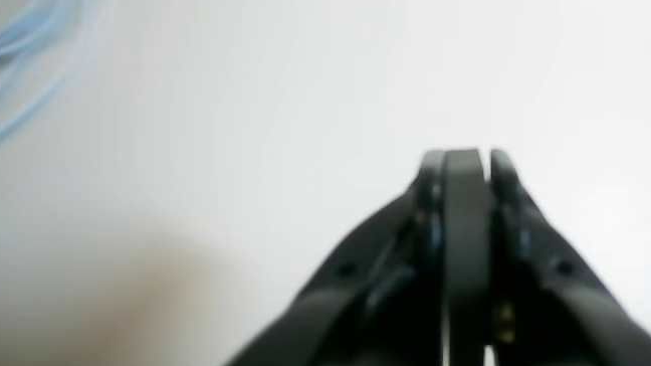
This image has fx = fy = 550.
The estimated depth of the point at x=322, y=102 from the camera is 272 millimetres.
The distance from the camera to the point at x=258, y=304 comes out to 250 millimetres.
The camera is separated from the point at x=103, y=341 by 264 millimetres.
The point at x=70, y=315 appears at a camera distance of 272 millimetres.
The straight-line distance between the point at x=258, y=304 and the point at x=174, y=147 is 88 millimetres.
